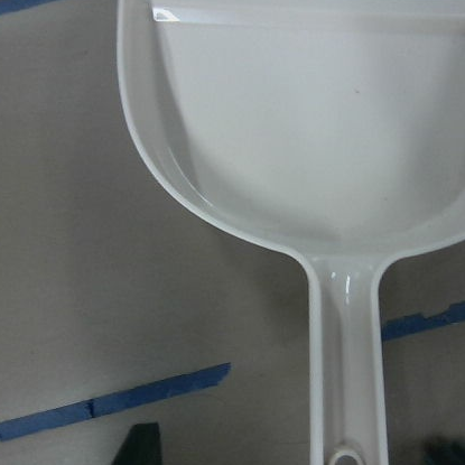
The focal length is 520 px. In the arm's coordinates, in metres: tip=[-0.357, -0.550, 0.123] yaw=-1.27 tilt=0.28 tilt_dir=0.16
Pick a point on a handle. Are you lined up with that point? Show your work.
Handle: pixel (350, 442)
Where the gripper would land: (290, 389)
Offset right in the picture ≈ 0.019 m
Offset up in the picture ≈ -0.013 m
Picture right, in the arm's axes = (cos(yaw), sin(yaw)) = (cos(-1.27), sin(-1.27)) = (0.296, -0.955)
Picture up, in the arm's axes = (-sin(yaw), cos(yaw)) = (0.955, 0.296)
Move = offset right × picture right + offset up × picture up = 0.019 × (0.296, -0.955) + (-0.013) × (0.955, 0.296) = (-0.007, -0.022) m
New position = tip + move = (-0.357, -0.550) + (-0.007, -0.022) = (-0.364, -0.572) m
Distance to move = √((-0.007)² + (-0.022)²) = 0.023 m
Lined up (within 0.02 m)? 0.023 ≥ 0.02, so no
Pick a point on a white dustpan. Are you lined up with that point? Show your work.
White dustpan: pixel (352, 132)
Where the gripper would land: (290, 389)
Offset right in the picture ≈ 0.039 m
Offset up in the picture ≈ 0.145 m
Picture right, in the arm's axes = (cos(yaw), sin(yaw)) = (cos(-1.27), sin(-1.27)) = (0.296, -0.955)
Picture up, in the arm's axes = (-sin(yaw), cos(yaw)) = (0.955, 0.296)
Move = offset right × picture right + offset up × picture up = 0.039 × (0.296, -0.955) + 0.145 × (0.955, 0.296) = (0.150, 0.006) m
New position = tip + move = (-0.357, -0.550) + (0.150, 0.006) = (-0.207, -0.544) m
Distance to move = √(0.150² + 0.006²) = 0.150 m
Lined up (within 0.02 m)? 0.150 ≥ 0.02, so no
